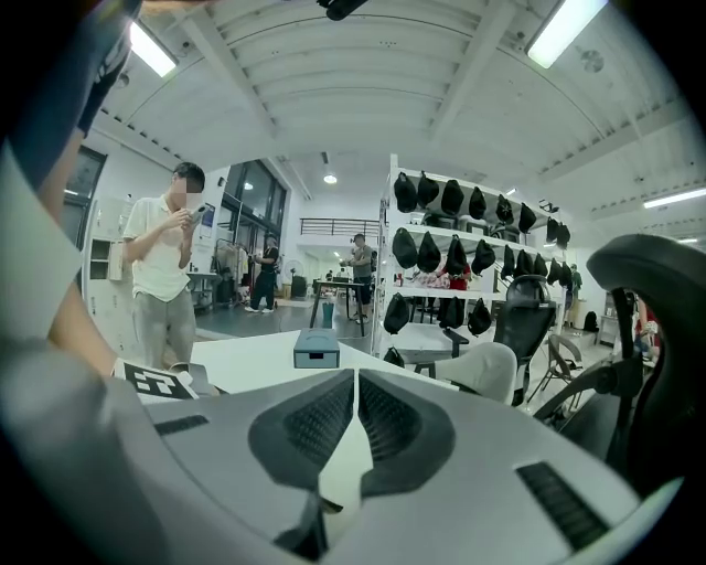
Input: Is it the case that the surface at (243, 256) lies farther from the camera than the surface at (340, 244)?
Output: No
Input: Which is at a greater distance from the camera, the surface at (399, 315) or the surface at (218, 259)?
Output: surface at (218, 259)
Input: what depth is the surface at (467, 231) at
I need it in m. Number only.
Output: 1.21
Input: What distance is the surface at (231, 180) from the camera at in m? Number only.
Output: 3.21
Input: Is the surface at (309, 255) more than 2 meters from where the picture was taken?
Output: Yes
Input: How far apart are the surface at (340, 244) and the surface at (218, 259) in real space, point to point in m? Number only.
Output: 3.32
